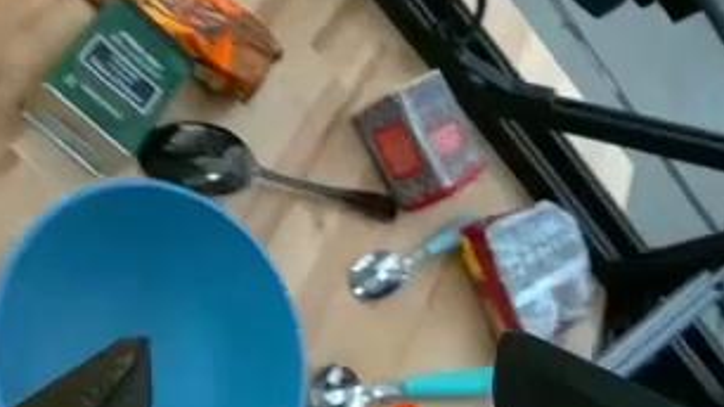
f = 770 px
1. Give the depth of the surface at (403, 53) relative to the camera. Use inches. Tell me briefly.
Roughly 24.6 inches from the viewpoint.
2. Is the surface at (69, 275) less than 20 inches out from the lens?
yep
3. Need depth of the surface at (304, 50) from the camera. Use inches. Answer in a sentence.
It's about 21.2 inches away.
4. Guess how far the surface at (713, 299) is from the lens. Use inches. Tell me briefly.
Looks like 26.8 inches.
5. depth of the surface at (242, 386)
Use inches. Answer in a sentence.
I'd estimate 14.3 inches.
